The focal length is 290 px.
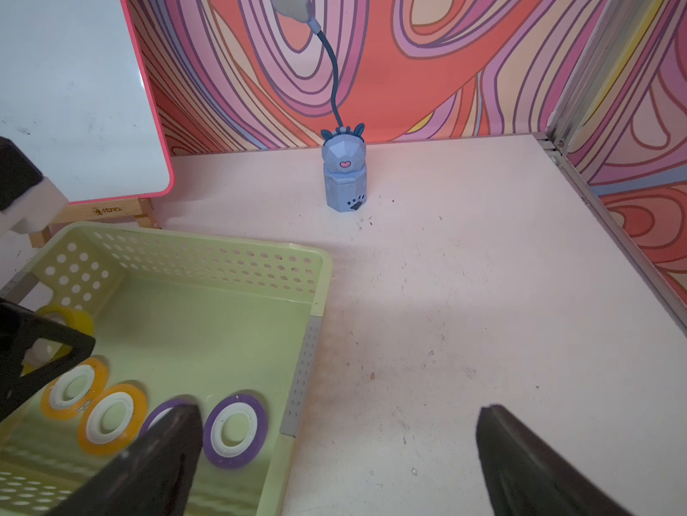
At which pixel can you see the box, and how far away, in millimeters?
(213, 259), 313 millimeters

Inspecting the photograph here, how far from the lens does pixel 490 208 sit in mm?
429

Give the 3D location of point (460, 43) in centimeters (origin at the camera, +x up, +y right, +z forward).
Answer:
(32.2, 18.9, 46.3)

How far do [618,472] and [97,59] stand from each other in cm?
64.7

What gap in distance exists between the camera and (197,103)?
20.52 inches

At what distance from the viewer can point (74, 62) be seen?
0.335 m

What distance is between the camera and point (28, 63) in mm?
333

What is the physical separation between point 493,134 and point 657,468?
508 millimetres

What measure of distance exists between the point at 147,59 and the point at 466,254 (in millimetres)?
581

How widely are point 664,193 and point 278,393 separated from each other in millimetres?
540

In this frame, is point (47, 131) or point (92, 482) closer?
point (92, 482)

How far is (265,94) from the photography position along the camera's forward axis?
1.672ft

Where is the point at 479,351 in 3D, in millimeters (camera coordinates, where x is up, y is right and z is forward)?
(-91, 142, 301)

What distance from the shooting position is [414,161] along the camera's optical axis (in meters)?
0.509

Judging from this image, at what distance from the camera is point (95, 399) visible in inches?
11.01

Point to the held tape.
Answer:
(65, 315)

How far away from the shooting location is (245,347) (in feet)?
1.010

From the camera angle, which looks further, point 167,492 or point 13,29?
point 13,29

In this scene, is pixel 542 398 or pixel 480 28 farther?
pixel 480 28
